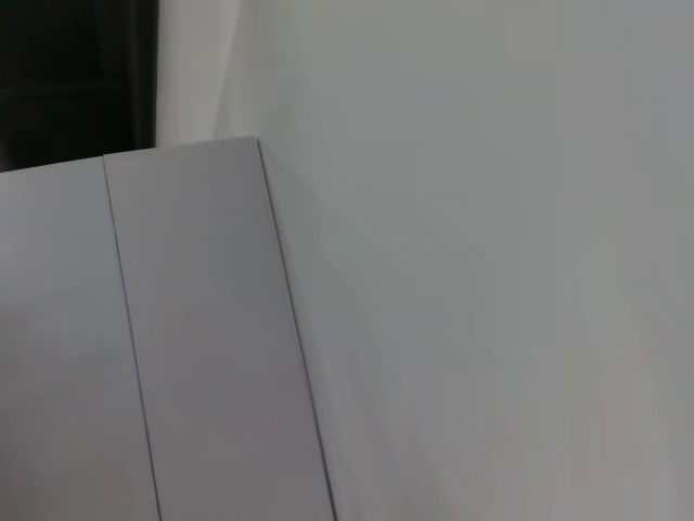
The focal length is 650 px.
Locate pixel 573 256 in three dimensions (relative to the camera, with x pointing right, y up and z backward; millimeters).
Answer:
(173, 4, -522)

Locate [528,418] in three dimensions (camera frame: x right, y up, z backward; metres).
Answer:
(0.162, -0.145, -0.613)

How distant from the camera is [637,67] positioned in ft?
1.435

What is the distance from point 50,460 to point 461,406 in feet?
2.534

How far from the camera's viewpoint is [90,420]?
1156 millimetres

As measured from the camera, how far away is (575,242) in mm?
516

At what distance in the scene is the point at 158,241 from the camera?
1.275m

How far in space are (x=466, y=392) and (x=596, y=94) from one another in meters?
0.356

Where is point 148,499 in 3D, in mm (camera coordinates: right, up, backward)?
(-355, -409, -1140)

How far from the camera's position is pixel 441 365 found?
2.466ft

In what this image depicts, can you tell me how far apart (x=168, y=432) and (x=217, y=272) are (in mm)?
308

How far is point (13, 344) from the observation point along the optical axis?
1167 millimetres

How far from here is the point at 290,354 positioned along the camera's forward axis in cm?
127.2

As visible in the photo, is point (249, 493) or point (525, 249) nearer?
point (525, 249)

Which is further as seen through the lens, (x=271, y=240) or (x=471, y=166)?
(x=271, y=240)

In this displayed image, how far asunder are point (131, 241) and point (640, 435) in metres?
1.013

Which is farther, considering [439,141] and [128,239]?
[128,239]

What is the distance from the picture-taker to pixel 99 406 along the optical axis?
1164mm

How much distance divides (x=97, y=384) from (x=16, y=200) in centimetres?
38.1

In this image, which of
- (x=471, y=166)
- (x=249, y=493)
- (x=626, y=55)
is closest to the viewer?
(x=626, y=55)

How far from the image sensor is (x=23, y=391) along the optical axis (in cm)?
114.9

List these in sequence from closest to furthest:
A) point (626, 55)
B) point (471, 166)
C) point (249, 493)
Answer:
1. point (626, 55)
2. point (471, 166)
3. point (249, 493)

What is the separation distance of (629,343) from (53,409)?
1001mm
